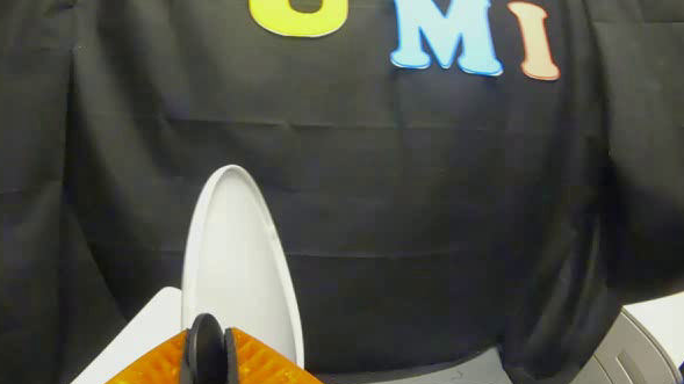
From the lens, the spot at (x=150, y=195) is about thirty-five inches away.
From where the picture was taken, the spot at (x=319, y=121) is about thirty-nine inches away.
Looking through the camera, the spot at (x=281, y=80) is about thirty-eight inches away.
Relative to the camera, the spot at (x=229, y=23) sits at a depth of thirty-six inches.
